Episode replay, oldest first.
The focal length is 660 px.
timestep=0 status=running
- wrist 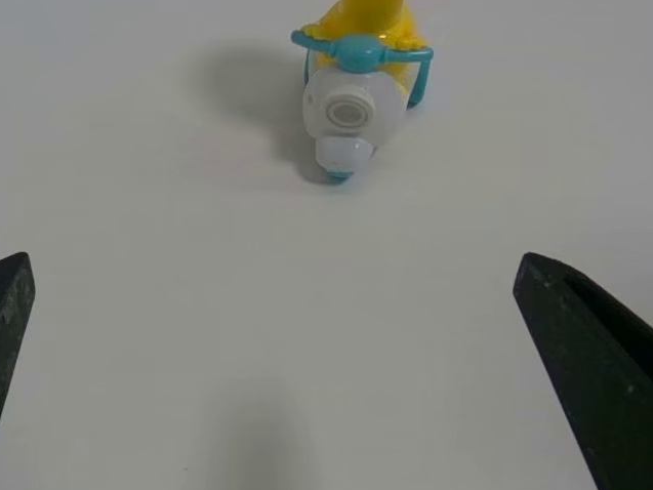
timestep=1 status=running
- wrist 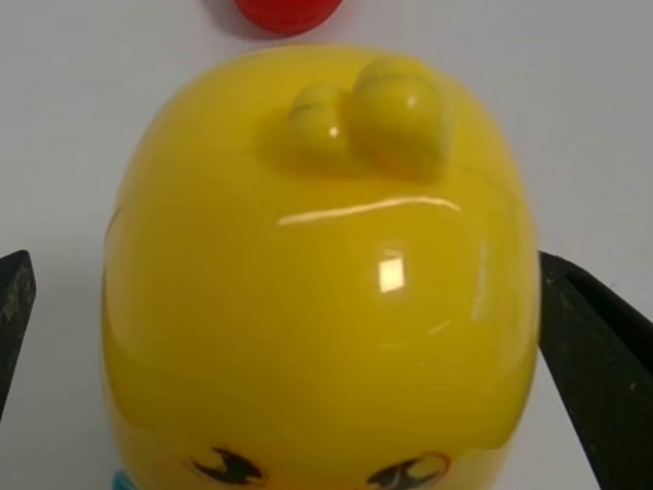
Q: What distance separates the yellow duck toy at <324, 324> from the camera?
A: 6.2 cm.
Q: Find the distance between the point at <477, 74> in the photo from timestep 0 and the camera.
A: 35.1 cm.
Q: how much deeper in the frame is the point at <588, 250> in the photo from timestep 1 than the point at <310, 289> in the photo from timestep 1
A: 13.5 cm.
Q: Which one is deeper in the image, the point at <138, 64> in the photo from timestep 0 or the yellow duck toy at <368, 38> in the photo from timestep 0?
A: The point at <138, 64> in the photo from timestep 0.
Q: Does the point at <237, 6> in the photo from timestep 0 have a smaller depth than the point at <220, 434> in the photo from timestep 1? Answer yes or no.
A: No.
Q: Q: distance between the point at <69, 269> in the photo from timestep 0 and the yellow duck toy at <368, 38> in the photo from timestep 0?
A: 14.7 cm.
